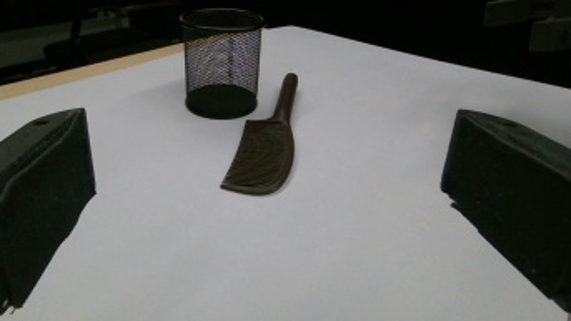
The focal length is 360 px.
In standard image coordinates, where y grows downward, which of the handle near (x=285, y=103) or the dark comb has the larger y value?
the dark comb
If the photo were flipped upside down, which of the cup or the dark comb would end up nearer the top edge?
the dark comb
